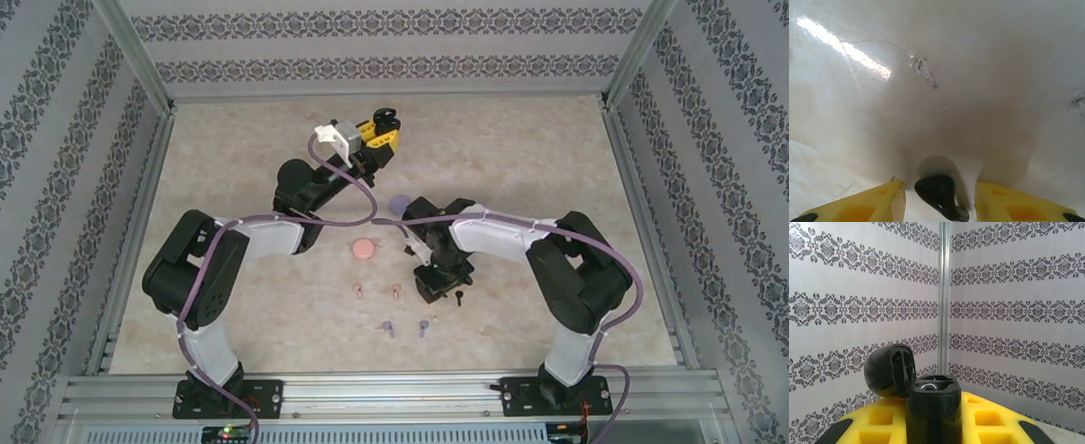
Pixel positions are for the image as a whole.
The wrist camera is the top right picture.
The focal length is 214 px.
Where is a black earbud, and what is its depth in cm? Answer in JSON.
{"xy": [939, 192], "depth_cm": 8.2}
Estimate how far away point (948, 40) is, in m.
0.06
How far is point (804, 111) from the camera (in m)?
0.08
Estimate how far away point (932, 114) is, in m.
0.07
